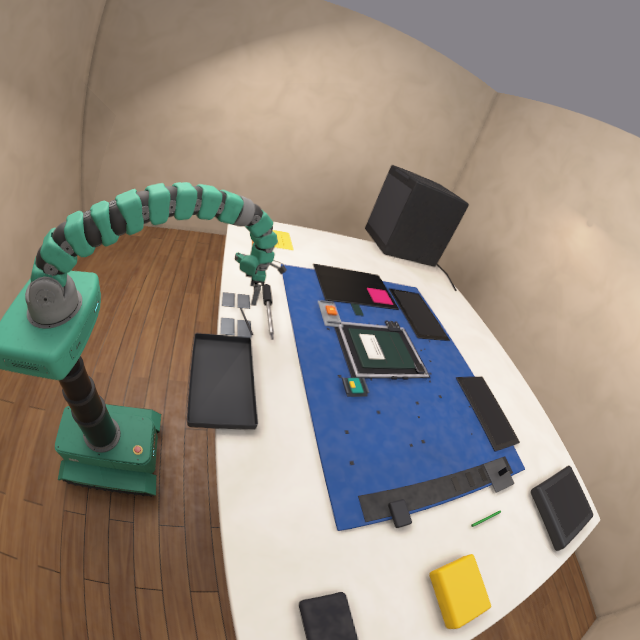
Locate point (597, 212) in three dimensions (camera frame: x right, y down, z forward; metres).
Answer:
(2.315, -0.897, 1.648)

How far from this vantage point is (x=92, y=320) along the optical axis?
715 mm

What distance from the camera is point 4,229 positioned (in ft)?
4.15

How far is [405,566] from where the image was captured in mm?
658

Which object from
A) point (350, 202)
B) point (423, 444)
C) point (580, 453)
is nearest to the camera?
point (423, 444)

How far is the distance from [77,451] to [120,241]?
7.751ft

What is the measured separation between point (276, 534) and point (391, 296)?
4.662 feet

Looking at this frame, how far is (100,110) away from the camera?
1930mm

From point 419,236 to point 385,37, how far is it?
7.203ft

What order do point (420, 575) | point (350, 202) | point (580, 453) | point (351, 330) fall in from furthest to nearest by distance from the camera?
point (350, 202) > point (580, 453) > point (351, 330) > point (420, 575)

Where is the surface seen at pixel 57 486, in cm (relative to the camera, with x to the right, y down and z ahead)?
(-133.0, 84.3, 94.8)

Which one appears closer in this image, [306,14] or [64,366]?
[64,366]

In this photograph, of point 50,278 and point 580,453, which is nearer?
point 50,278

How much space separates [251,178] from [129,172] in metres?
1.35

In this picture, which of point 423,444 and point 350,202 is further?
point 350,202

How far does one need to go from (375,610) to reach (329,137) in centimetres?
348.7

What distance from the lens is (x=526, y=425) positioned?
4.211 ft

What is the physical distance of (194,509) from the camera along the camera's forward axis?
1.20 metres

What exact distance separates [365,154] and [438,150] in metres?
0.94

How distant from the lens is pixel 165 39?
1667mm

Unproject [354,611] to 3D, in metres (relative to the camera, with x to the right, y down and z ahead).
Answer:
(0.091, 0.768, 0.528)

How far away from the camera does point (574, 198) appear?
72.90 inches

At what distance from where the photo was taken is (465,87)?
2472mm
